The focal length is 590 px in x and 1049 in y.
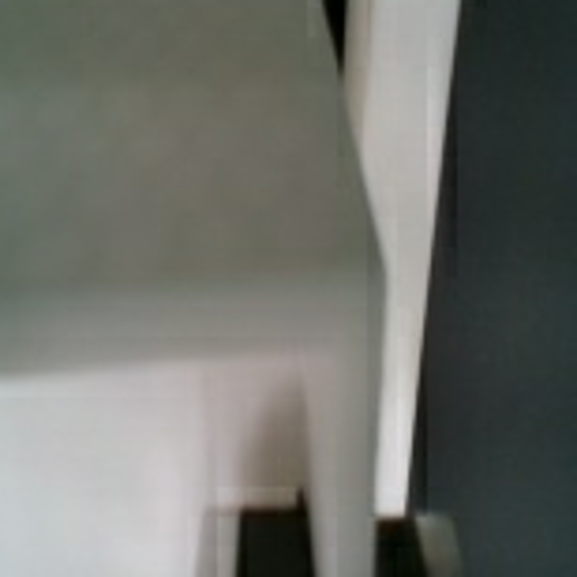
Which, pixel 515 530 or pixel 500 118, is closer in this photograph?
pixel 500 118

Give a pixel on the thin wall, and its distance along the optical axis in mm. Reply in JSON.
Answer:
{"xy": [387, 204], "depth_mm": 151}

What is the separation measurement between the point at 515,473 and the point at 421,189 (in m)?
0.101

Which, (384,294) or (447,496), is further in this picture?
(447,496)

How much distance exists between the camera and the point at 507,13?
0.565ft

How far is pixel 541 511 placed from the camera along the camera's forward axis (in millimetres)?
229

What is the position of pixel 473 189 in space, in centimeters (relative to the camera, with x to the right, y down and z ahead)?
(5.9, -1.8, 18.7)

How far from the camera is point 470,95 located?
17.8 cm

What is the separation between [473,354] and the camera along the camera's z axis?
204 millimetres

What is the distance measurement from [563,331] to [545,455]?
0.030 m

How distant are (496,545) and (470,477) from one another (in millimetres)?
24

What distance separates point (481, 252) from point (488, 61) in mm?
36

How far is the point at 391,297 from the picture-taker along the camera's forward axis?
0.159 meters

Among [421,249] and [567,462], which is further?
[567,462]

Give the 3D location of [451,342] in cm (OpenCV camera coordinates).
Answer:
(5.5, 1.0, 20.2)

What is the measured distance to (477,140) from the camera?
0.600ft

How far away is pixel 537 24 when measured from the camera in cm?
17.4

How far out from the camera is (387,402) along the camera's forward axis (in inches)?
6.35
